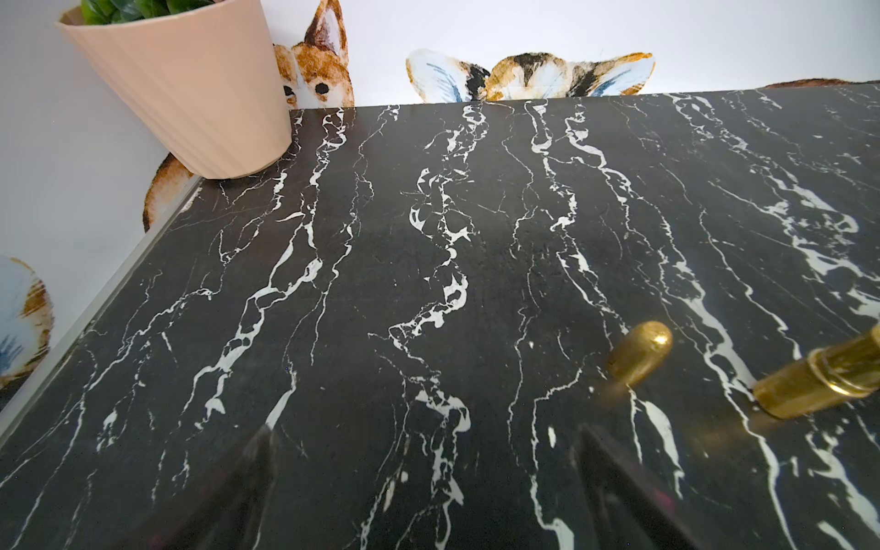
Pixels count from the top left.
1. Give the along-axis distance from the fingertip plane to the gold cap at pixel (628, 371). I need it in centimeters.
About 5.7 centimeters.
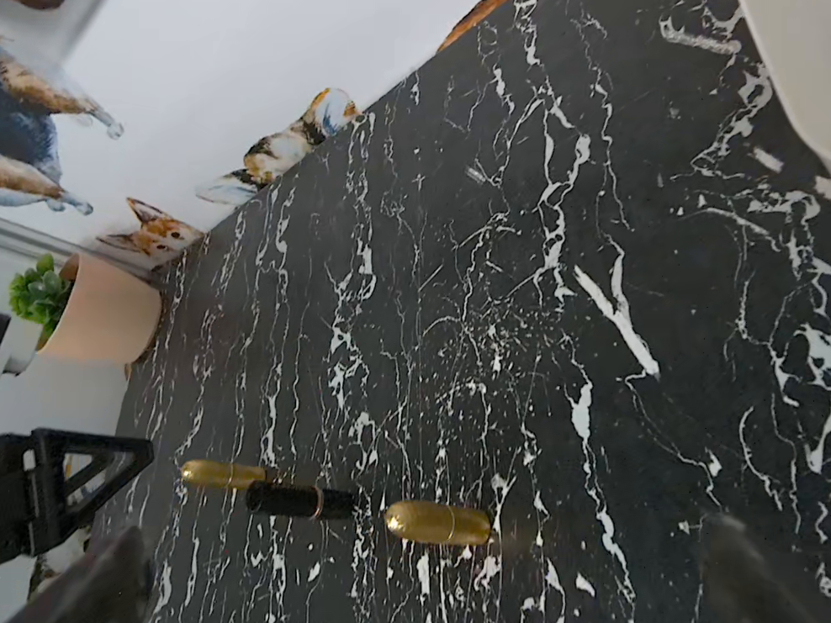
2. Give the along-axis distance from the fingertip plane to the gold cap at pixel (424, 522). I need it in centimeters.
About 14.5 centimeters.
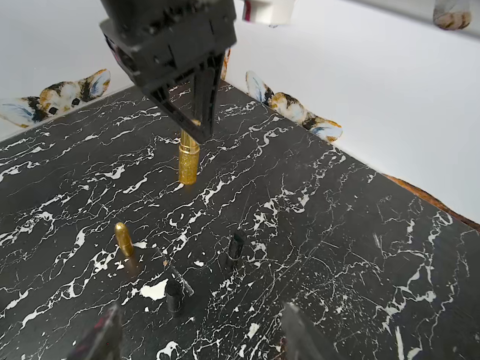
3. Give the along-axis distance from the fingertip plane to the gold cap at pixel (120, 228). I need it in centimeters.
About 21.9 centimeters.
